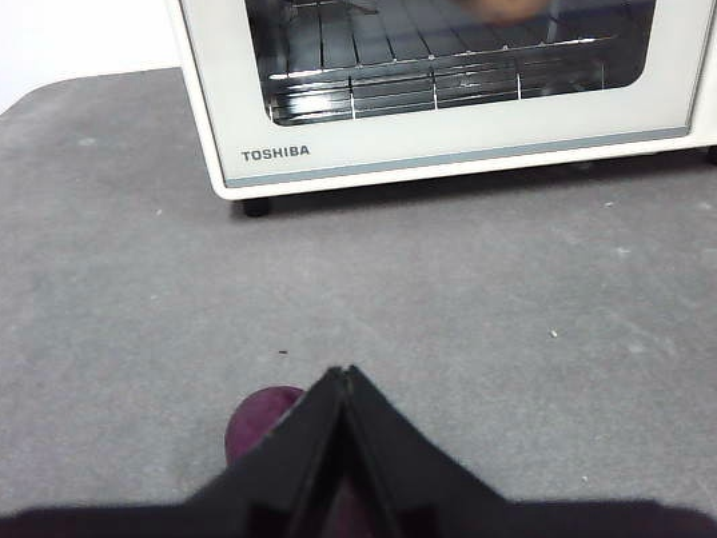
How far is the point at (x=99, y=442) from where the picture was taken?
Somewhere near 0.270 metres.
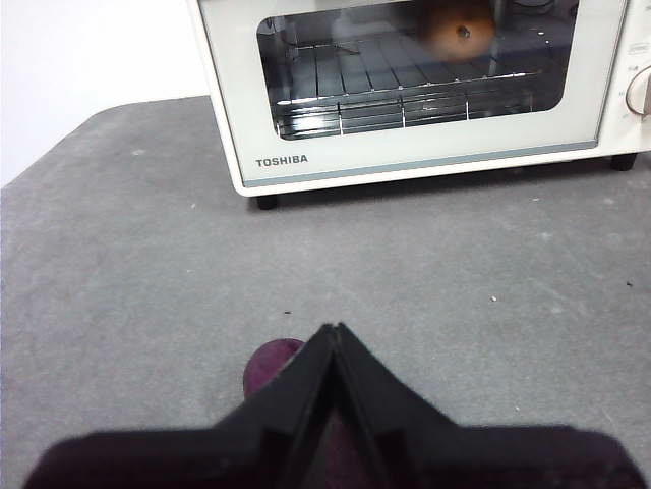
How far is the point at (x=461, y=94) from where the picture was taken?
Somewhere near 0.352 metres.
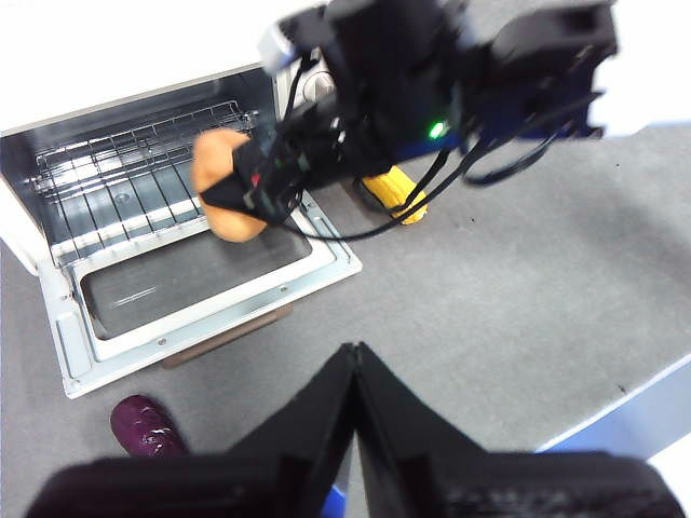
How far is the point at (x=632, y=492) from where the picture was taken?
Somewhere near 0.051 metres.
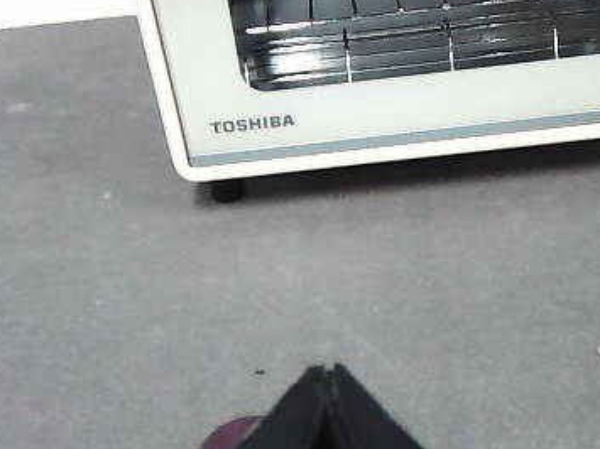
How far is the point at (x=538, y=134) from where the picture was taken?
Somewhere near 0.380 metres.
